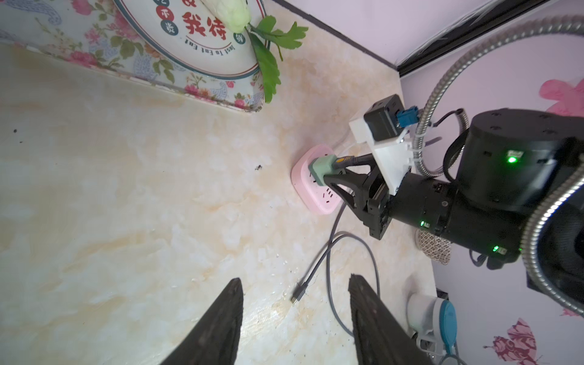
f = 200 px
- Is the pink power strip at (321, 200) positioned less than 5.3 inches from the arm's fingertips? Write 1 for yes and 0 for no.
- 0
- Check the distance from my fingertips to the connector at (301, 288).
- 9.8 inches
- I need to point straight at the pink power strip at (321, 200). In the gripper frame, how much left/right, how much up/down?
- right by 1.8 inches, down by 3.9 inches
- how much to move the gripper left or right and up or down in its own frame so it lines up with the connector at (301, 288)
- right by 0.4 inches, down by 7.9 inches
